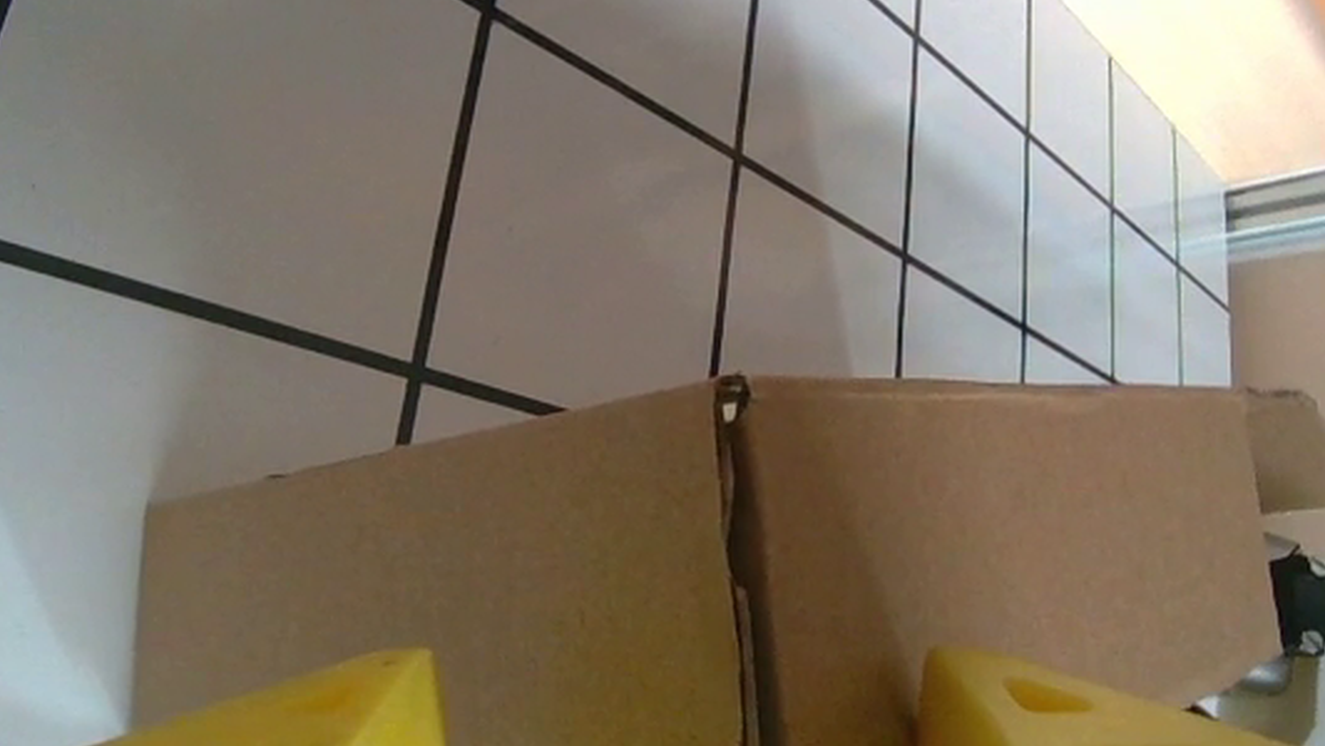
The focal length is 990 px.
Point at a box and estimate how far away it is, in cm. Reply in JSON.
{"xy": [682, 595], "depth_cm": 8.8}
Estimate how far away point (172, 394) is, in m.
0.195
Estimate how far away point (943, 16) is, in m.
0.434
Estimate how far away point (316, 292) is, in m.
0.219
